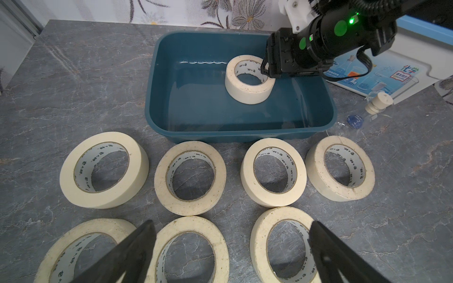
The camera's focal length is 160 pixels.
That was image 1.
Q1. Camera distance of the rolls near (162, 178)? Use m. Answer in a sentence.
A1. The distance between the lens and the rolls near (162, 178) is 0.252 meters.

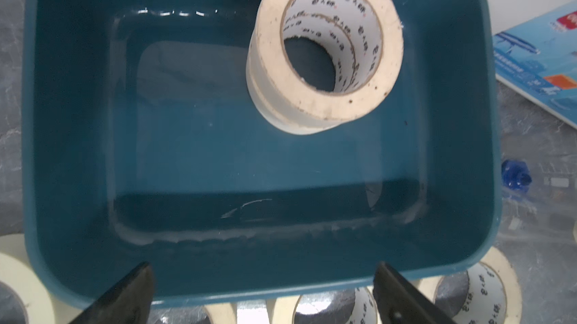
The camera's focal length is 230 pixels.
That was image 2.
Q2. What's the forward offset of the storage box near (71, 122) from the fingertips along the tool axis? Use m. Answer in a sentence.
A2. To be level with the storage box near (71, 122), the gripper must still advance 0.101 meters.

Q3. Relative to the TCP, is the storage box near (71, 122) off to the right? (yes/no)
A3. no

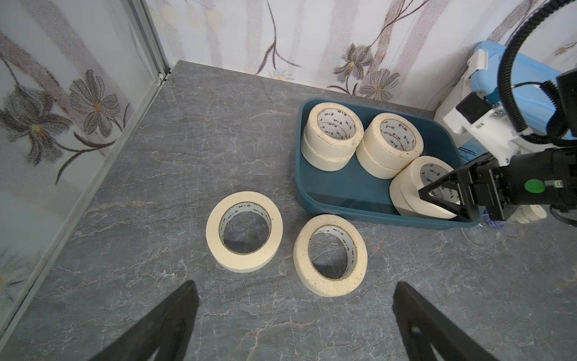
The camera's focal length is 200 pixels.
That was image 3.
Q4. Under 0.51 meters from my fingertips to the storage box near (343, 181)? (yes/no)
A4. yes

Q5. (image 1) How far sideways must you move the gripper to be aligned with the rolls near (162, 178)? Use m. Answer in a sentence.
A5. Centering the tool tip on the rolls near (162, 178) calls for a sideways translation of 0.109 meters left.

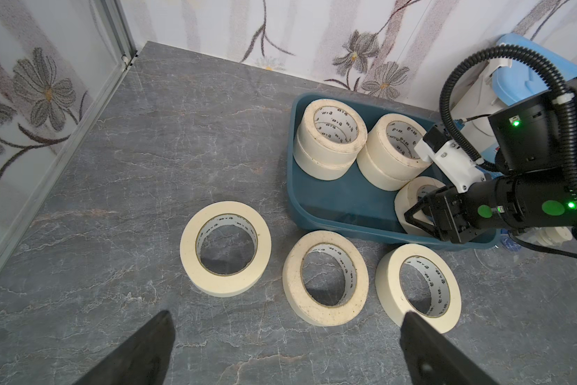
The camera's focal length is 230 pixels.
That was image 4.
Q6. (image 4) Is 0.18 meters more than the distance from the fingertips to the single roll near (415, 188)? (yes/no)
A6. no

